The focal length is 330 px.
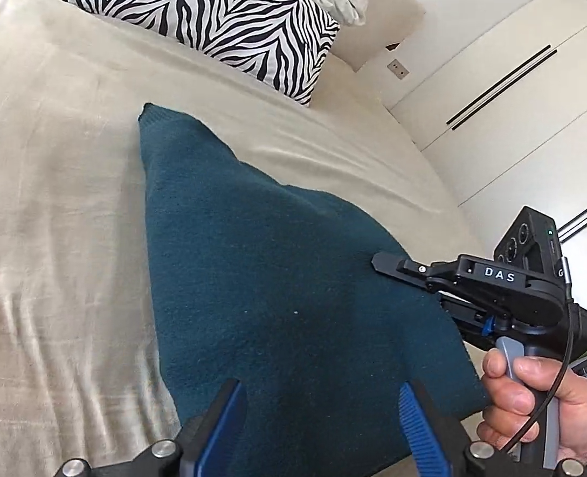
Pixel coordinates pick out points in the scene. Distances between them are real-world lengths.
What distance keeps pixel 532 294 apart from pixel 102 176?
0.323 m

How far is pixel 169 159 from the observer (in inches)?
8.71

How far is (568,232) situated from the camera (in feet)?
4.164

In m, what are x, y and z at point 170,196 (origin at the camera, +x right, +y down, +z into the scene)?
(-0.079, -0.029, 0.203)

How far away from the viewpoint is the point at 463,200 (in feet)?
5.820

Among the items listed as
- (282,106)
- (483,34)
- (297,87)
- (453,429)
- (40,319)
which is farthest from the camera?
(483,34)

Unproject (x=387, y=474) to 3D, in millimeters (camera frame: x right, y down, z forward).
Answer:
(75, 190, 213)

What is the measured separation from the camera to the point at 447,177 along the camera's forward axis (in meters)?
1.883

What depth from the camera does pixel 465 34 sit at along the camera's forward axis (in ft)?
5.804

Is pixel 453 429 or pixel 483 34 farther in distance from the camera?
pixel 483 34

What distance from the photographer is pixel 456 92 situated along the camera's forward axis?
6.217ft

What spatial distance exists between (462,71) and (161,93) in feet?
7.271

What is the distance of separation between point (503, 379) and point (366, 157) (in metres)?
0.567

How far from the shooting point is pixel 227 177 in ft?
0.720

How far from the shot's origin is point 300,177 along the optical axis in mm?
436

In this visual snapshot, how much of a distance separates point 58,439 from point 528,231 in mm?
343

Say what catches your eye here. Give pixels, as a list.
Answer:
- dark teal knitted sweater (278, 292)
- zebra-print pillow (208, 6)

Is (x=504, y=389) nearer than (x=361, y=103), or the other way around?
(x=504, y=389)
